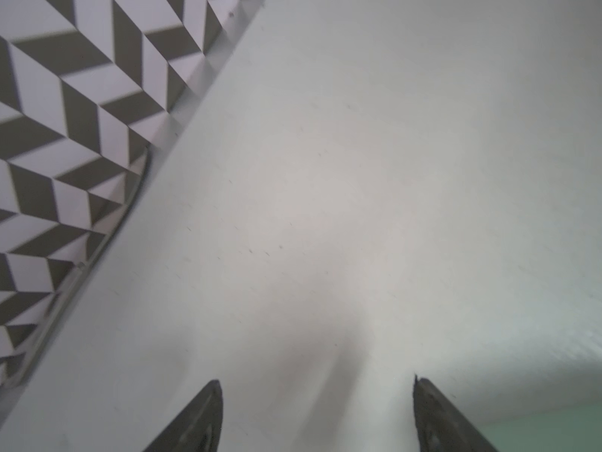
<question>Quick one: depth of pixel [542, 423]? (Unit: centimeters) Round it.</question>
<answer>It's 11 centimeters away.</answer>
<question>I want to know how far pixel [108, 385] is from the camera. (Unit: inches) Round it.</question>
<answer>It's 6 inches away.</answer>
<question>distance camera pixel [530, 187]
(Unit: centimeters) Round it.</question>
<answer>Maybe 13 centimeters.</answer>
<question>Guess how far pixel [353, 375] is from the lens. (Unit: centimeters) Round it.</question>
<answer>That's 12 centimeters.</answer>
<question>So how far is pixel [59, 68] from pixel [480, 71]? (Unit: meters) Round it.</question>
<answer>That's roughly 0.25 meters.</answer>
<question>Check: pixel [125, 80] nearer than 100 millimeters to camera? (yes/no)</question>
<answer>No.</answer>
